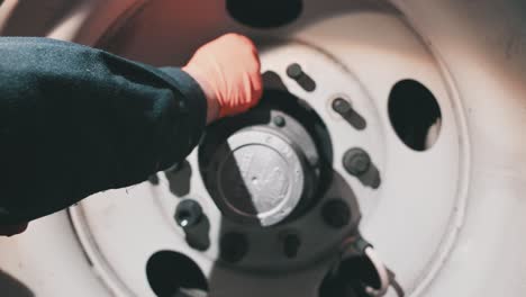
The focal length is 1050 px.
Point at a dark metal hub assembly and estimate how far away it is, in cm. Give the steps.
Location: (261, 167)
Edge pixels: (200, 155), (318, 177)
Apparent size = √((318 - 200)² + (177 - 155)²) = 120 px
Actual size ≈ 16.3 cm
Depth = focal length × actual size / apparent size = 1050 × 16.3 / 120 = 142.6 cm
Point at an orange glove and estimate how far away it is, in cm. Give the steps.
Location: (227, 74)
Edge pixels: (224, 35), (232, 115)
Apparent size = √((232 - 224)² + (115 - 35)²) = 80 px
Actual size ≈ 11.2 cm
Depth = focal length × actual size / apparent size = 1050 × 11.2 / 80 = 147.0 cm
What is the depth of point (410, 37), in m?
1.37
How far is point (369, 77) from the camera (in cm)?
143.7
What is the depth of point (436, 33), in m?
1.30
